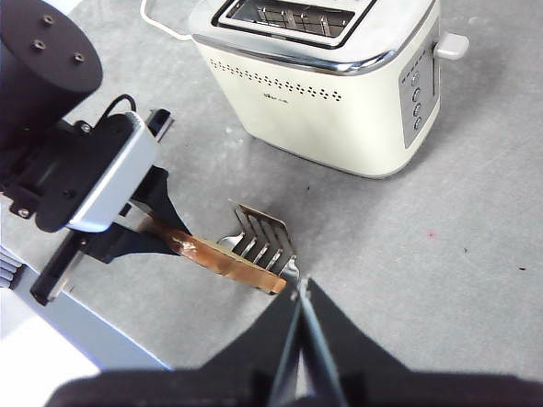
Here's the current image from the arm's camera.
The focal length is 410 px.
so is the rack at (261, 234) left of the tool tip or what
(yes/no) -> yes
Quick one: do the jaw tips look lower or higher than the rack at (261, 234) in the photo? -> lower
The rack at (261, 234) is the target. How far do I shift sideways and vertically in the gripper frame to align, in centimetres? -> left: 4.8 and down: 13.2
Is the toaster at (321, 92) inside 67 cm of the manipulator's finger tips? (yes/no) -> yes
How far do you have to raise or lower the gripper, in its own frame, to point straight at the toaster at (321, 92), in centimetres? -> up: 3.5
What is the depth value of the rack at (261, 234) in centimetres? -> 48.9
